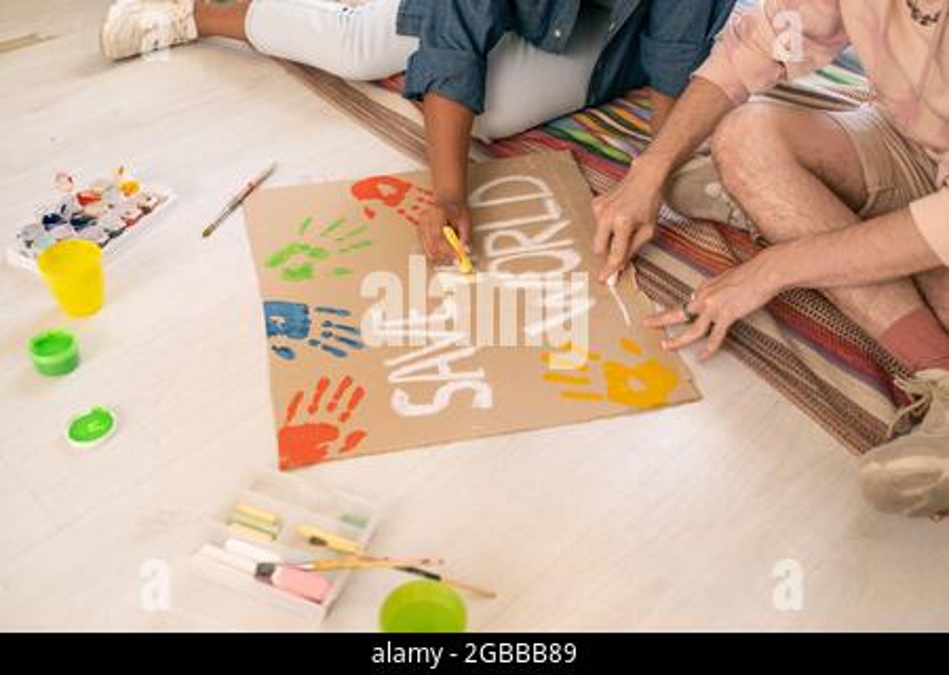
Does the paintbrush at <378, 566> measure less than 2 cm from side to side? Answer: Yes
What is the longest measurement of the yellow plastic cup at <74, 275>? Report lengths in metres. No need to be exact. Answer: I make the yellow plastic cup at <74, 275> about 0.09 m.
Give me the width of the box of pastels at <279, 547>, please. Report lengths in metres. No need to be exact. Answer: About 0.15 m, judging by the image.
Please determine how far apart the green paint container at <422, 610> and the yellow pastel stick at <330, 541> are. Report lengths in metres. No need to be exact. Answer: Just about 0.13 m.
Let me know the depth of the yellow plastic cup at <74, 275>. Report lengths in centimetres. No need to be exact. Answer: Around 143 cm.
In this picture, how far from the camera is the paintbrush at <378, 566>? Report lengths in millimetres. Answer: The paintbrush at <378, 566> sits about 1175 mm away.
